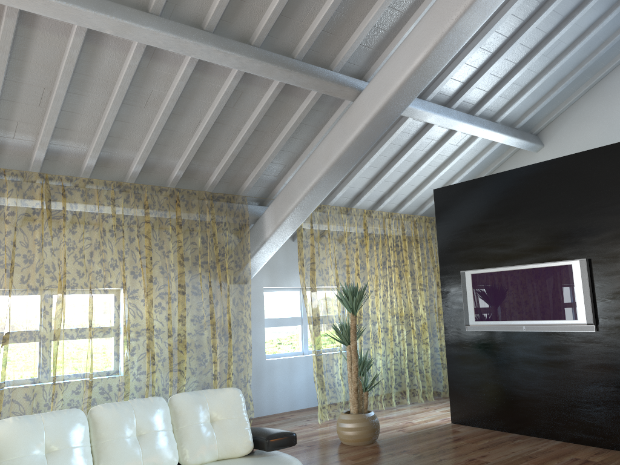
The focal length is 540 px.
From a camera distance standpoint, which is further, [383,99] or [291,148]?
[291,148]

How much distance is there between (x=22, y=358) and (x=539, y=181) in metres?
8.69

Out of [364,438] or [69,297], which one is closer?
[364,438]

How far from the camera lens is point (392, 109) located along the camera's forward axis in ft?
15.7

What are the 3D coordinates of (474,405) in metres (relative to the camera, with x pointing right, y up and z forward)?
(1.72, -1.81, 5.63)

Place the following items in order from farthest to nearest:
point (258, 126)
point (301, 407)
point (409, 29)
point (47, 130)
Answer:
point (301, 407), point (258, 126), point (409, 29), point (47, 130)

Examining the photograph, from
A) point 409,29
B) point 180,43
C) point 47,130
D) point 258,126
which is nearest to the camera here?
point 180,43

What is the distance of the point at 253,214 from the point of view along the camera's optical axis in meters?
6.19

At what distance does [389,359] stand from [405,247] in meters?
8.40

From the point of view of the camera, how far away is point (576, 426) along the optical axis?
4.79 m

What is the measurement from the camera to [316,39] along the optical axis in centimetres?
460

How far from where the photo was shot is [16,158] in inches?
183

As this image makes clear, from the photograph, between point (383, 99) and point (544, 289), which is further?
point (544, 289)

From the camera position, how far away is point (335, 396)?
12045 mm

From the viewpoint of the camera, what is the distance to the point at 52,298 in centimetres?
978

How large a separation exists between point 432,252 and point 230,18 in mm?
18508

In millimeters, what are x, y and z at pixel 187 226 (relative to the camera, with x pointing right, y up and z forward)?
(-2541, 132, 11127)

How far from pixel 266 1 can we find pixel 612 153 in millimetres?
3215

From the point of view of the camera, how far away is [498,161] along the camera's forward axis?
7347 mm

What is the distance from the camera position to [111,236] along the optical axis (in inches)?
411

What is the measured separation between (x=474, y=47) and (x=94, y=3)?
137 inches

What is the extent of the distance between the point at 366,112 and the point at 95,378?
24.3ft

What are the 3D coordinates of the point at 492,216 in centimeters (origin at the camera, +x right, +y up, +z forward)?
(190, 17, 558)
